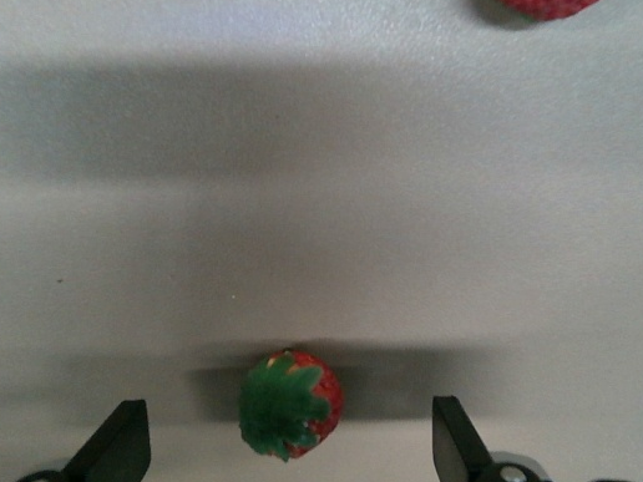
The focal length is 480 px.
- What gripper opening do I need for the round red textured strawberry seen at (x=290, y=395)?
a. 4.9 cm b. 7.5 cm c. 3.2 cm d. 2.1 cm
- c
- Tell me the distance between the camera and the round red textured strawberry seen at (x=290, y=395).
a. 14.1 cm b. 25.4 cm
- a
